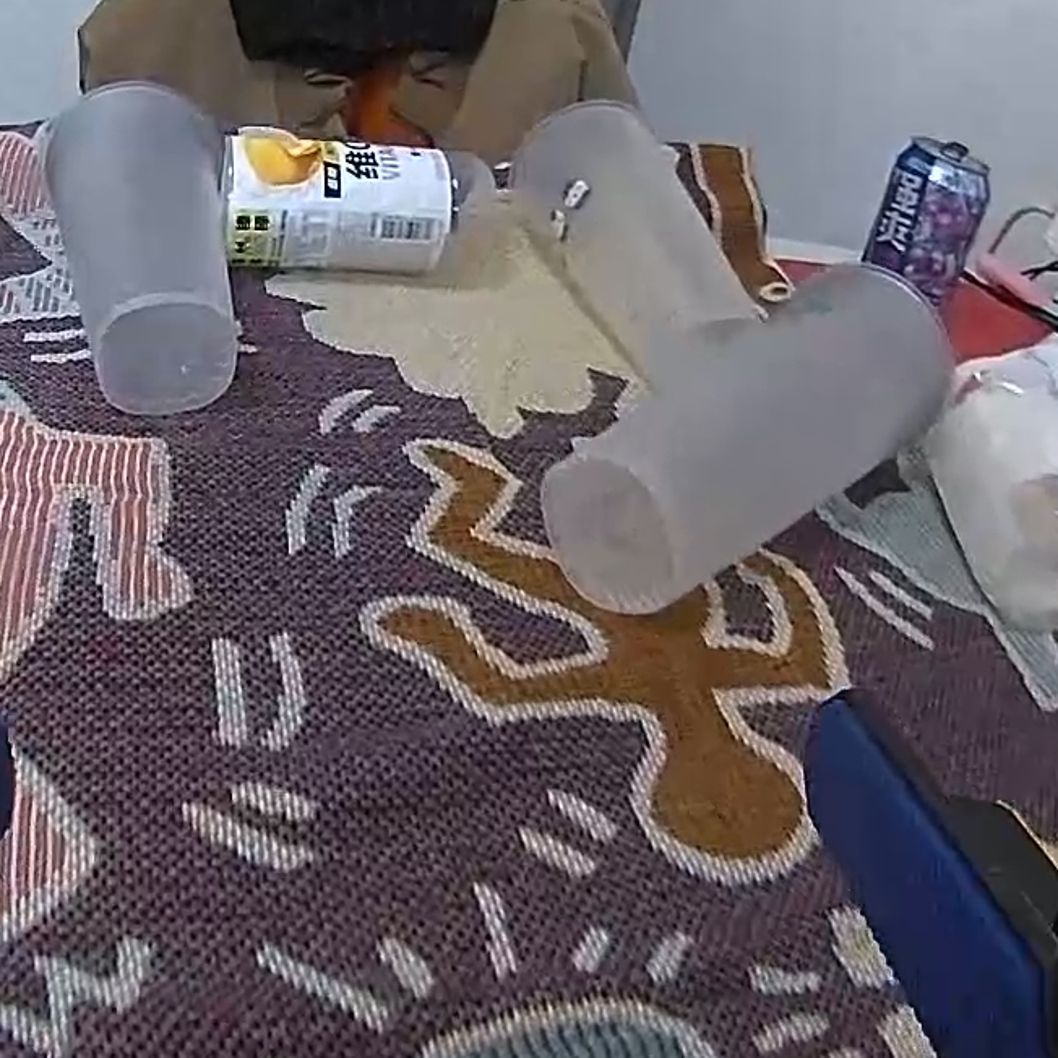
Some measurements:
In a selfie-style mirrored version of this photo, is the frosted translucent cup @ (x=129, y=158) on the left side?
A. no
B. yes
A

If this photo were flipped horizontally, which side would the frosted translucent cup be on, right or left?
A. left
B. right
B

